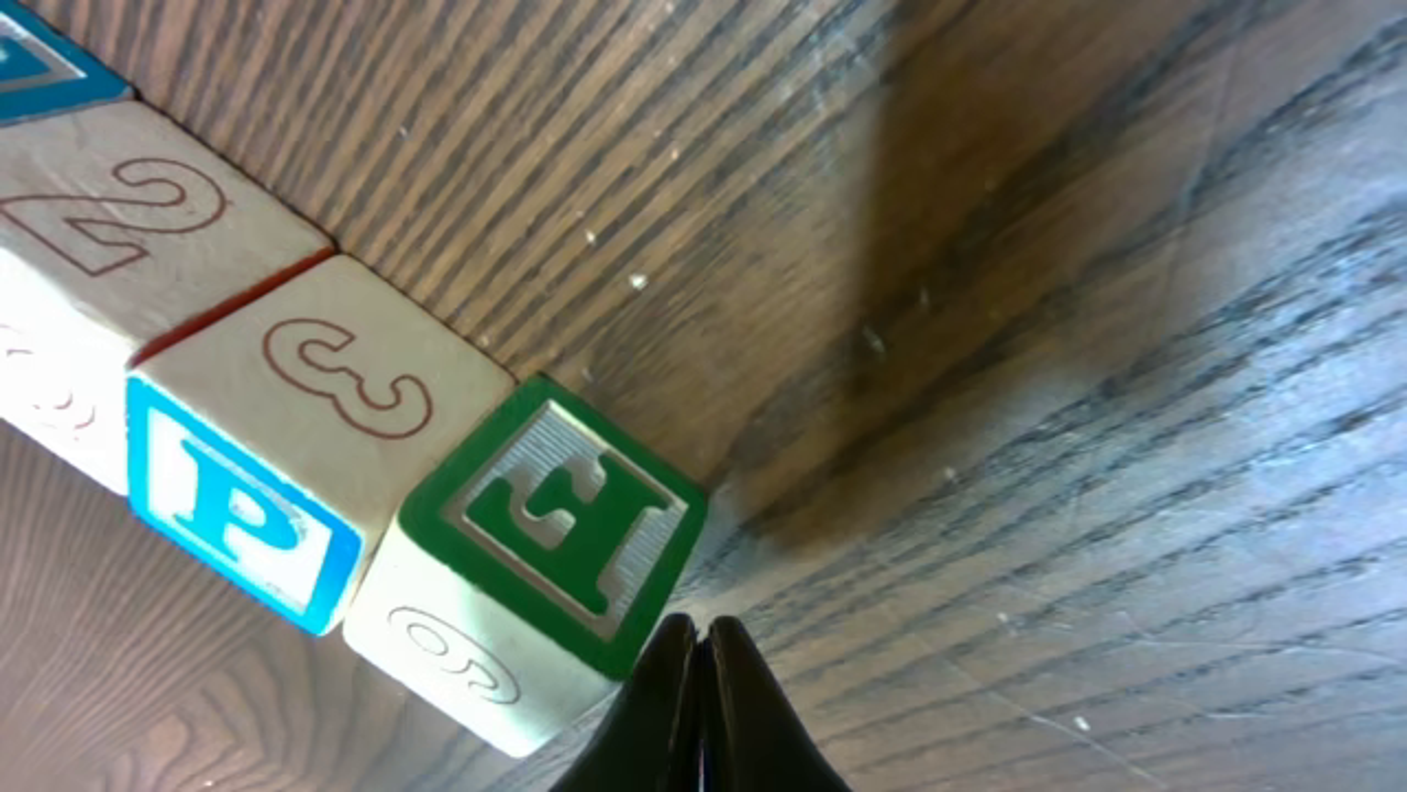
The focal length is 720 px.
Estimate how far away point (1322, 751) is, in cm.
8.4
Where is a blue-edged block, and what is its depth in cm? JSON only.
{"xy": [216, 491], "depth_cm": 8.3}
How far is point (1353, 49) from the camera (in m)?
0.050
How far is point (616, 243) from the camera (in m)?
0.080
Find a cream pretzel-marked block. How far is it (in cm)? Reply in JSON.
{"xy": [304, 408], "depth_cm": 8.2}
